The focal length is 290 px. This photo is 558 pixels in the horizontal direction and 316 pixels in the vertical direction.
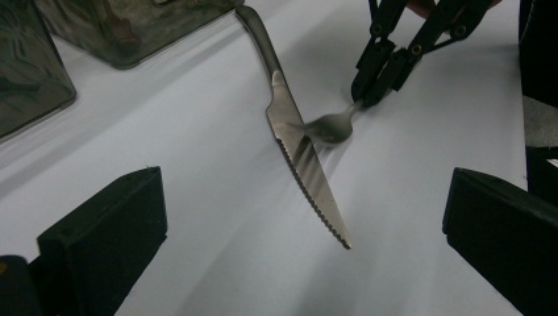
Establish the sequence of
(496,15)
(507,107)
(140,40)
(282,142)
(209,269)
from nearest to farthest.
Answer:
(209,269)
(282,142)
(140,40)
(507,107)
(496,15)

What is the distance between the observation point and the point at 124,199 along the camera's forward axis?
69mm

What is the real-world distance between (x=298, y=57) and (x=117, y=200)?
196 mm

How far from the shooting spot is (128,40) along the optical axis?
7.24 inches

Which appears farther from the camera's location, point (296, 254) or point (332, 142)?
point (332, 142)

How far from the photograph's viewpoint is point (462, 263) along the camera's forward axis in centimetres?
14.0

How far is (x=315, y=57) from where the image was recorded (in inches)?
9.34

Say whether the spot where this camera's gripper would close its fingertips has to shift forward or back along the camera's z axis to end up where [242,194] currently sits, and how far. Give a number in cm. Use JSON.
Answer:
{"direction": "forward", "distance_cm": 3.4}

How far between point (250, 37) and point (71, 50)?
132 millimetres

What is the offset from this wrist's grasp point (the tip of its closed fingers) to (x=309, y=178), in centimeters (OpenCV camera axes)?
(0.7, 0.4, 4.2)

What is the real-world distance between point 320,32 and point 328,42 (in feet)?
0.060

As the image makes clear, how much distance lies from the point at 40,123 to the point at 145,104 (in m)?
0.055

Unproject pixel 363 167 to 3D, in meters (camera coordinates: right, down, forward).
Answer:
(0.050, 0.006, 0.170)

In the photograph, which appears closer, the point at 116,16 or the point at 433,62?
the point at 116,16

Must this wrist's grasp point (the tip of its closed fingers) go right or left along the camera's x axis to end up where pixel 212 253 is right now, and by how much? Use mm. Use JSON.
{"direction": "left", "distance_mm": 39}

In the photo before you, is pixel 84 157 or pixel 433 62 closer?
pixel 84 157

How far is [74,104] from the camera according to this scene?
0.169 meters

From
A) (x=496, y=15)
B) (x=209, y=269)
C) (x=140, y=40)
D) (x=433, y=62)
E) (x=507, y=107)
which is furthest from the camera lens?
(x=496, y=15)

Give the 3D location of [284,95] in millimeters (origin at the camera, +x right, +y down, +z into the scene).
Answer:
(4, -43, 196)

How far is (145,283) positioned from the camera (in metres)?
0.115

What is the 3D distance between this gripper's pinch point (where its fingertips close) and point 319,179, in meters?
0.045

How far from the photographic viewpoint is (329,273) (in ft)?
0.420

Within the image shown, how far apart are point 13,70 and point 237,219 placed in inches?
5.08

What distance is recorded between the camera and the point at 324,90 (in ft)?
0.691

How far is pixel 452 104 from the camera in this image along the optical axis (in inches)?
8.75

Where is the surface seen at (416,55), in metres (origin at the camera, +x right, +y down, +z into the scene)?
(0.081, -0.060, 0.167)

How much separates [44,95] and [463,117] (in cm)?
27.4
